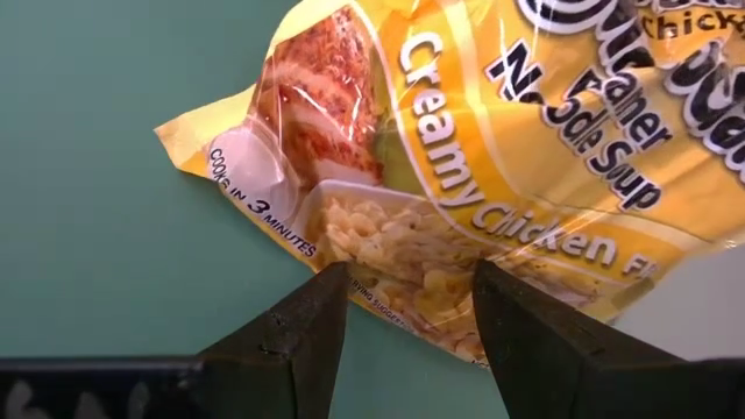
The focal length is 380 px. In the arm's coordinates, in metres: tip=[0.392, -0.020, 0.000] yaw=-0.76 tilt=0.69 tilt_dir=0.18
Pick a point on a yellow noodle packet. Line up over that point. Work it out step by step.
Yellow noodle packet: pixel (510, 132)
Spot straight below the gripper: (410, 279)
Offset right in the image ≈ 0.002 m
Offset up in the image ≈ 0.031 m
Image right, in the arm's axes = (cos(yaw), sin(yaw)) = (cos(-0.76), sin(-0.76)) = (0.725, -0.689)
Image up, in the arm's axes = (-sin(yaw), cos(yaw)) = (0.689, 0.725)
Move = offset right × image right + offset up × image up = 0.002 × (0.725, -0.689) + 0.031 × (0.689, 0.725) = (0.023, 0.021) m
Target = tip + move = (0.392, -0.020) + (0.023, 0.021) = (0.415, 0.001) m
Length of the move = √(0.023² + 0.021²) = 0.031 m
Lined up before the move (within 0.02 m)? 0.031 ≥ 0.02, so no
